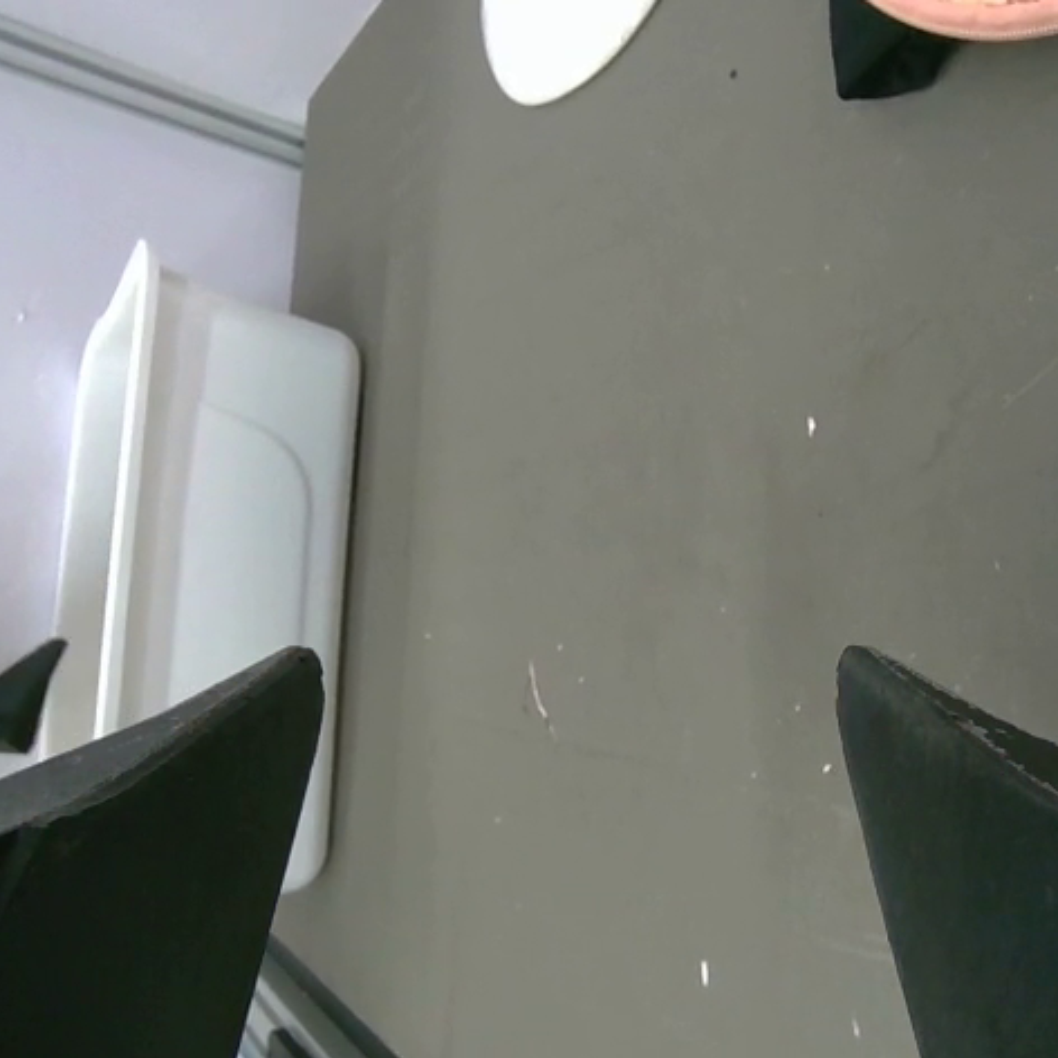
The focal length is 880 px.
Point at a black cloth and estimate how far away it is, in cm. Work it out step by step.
Location: (886, 57)
Edges: (832, 50), (953, 50)
Size in the image = 953 - 832 = 121 px
Physical size ≈ 3.4 cm
Distance = focal length · physical size / size in the image = 880 · 3.4 / 121 = 24.7 cm
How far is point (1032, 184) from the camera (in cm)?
22.8
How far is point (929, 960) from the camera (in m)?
0.11
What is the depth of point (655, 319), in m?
0.35
